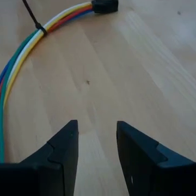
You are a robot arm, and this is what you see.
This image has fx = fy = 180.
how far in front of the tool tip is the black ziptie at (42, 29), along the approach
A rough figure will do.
Roughly 19 centimeters ahead of the tips.
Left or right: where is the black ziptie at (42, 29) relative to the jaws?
Should be left.
